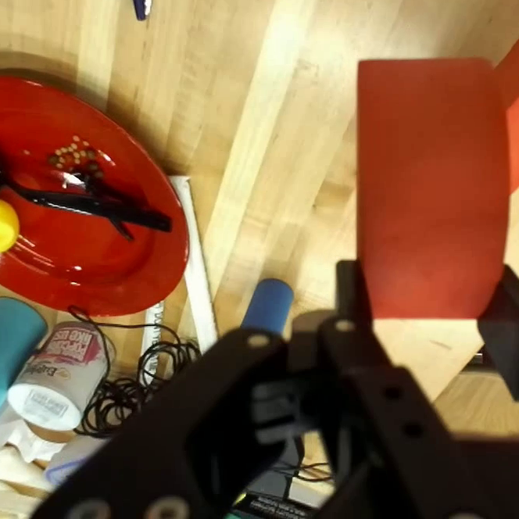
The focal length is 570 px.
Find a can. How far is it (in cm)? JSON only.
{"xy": [51, 392], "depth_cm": 58.3}
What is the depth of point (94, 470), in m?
0.084
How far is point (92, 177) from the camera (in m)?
0.497
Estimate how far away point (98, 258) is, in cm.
56.7
